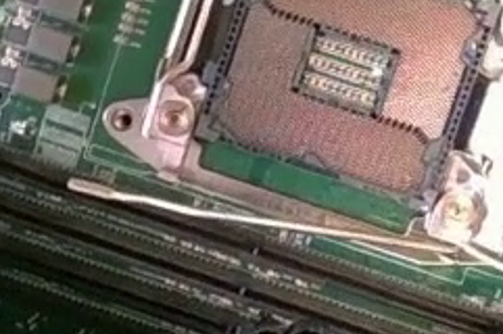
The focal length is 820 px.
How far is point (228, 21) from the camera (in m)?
0.197
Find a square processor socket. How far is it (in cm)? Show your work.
Pixel: (343, 76)
Opposite edges: (228, 36), (465, 105)
Size in pixels = sqrt((465 - 228)**2 + (105 - 36)**2) = 247 px
Physical size ~ 5.8 cm
Depth = focal length * physical size / size in pixels = 820 * 5.8 / 247 = 19.3 cm
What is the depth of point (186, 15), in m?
0.196
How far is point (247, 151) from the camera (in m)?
0.196
